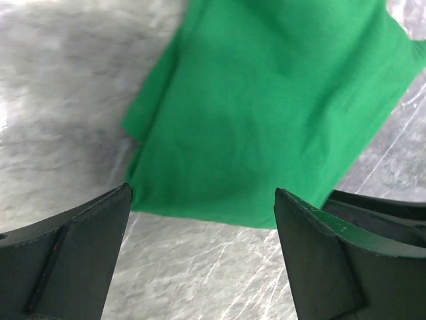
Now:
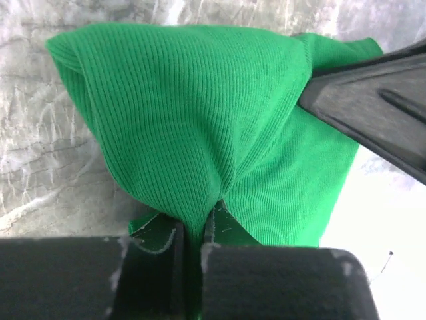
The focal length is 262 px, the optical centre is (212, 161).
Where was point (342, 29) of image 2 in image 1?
[405, 15]
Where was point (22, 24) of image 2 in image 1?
out of view
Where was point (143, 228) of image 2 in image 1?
on the gripper
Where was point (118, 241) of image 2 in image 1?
on the gripper
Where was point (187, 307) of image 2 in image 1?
on the gripper
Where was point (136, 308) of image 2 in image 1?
on the gripper
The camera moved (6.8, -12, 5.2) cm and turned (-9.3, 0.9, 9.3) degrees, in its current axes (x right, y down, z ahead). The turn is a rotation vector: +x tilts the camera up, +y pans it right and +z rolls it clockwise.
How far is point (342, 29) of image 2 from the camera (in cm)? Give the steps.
In image 1: (405, 15)
Lens distortion: small
Corrected for the turn = (405, 15) rotated by (9.3, -0.9, -9.3) degrees = (390, -79)
Disparity in y = -79 − 29 = -108 px
Pixels from centre = -79 − 161 = -240 px
Depth = (focal length × move down − pixels from centre × move ahead) / disparity = (262 × (-12) − (-240) × 5.2) / (-108) = (-3144 − (-1248)) / (-108) = -1896 / (-108) = 17.6 cm
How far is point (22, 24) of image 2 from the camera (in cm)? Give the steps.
In image 1: out of view, so can't triangulate
Estimated depth ≈ 8.2 cm
